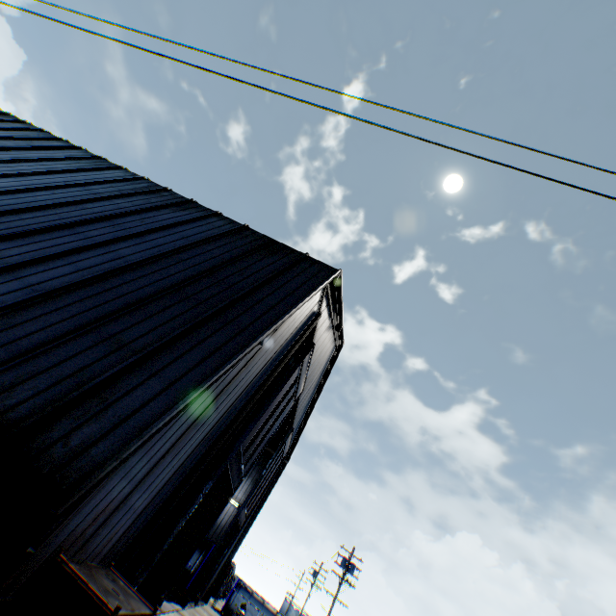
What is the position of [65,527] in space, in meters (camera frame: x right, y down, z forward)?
(-3.79, 3.45, 4.83)

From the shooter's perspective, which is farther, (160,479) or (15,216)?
(15,216)

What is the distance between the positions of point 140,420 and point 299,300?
5251mm

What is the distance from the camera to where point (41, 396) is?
5.13 metres

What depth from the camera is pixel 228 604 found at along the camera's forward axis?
30.4 m

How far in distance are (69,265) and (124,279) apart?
1.43 m

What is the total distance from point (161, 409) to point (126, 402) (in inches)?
23.6

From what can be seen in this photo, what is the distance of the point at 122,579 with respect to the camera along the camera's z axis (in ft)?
17.7

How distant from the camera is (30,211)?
31.4 feet

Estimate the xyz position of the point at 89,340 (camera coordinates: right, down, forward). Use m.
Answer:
(-4.45, 0.66, 6.26)

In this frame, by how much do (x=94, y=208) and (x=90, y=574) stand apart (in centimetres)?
1054

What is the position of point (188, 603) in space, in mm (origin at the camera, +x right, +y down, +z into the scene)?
(-6511, 16081, 16734)

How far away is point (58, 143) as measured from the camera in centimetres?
1498

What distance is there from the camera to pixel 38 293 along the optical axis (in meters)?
6.79

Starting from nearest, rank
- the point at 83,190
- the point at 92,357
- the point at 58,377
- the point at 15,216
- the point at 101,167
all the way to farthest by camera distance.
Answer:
1. the point at 58,377
2. the point at 92,357
3. the point at 15,216
4. the point at 83,190
5. the point at 101,167

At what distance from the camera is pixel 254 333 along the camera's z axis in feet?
25.0

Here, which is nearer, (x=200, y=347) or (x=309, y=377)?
(x=200, y=347)

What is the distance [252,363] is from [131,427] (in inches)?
157

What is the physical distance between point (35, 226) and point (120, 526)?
840 cm

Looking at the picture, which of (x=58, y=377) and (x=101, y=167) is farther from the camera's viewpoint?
(x=101, y=167)

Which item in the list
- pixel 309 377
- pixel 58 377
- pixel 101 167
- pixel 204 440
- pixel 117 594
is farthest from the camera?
pixel 309 377

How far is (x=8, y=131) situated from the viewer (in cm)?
1468

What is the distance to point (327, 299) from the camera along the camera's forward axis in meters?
13.4
